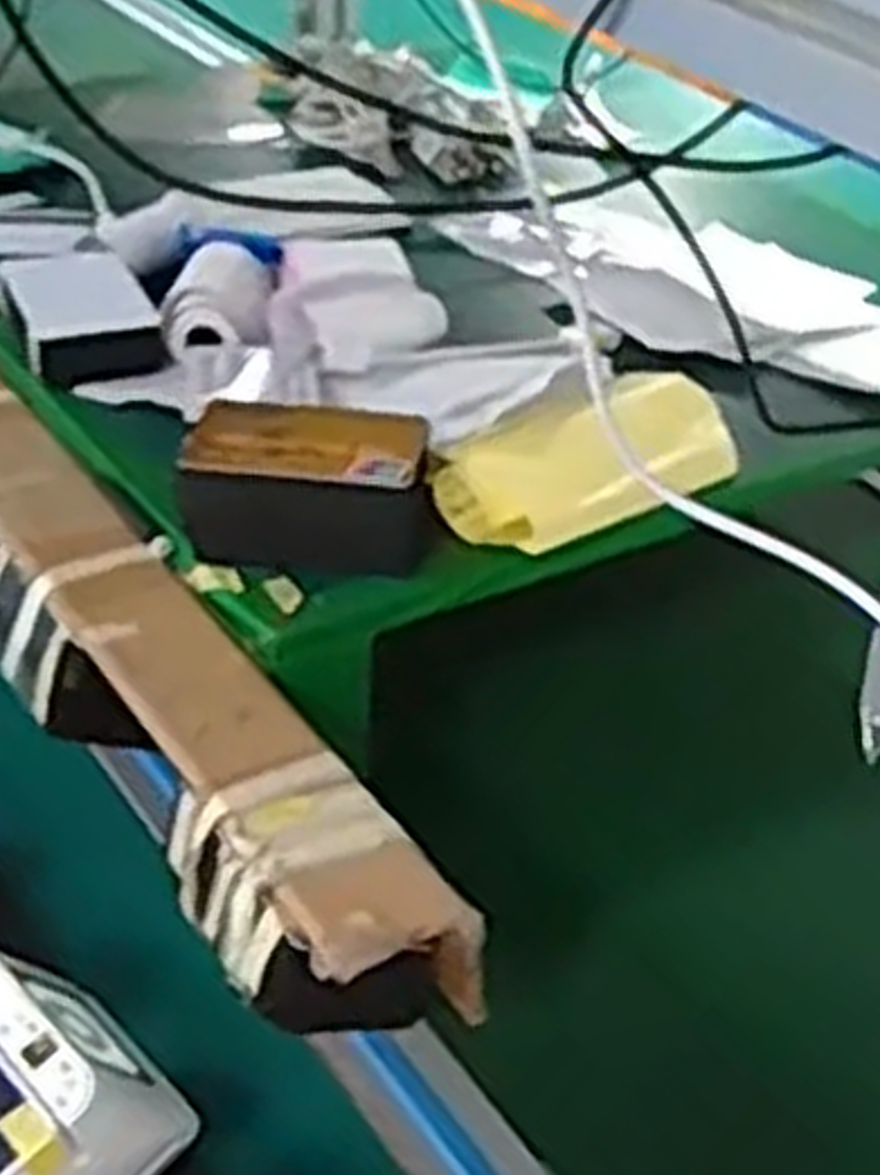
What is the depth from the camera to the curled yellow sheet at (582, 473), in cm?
70.0
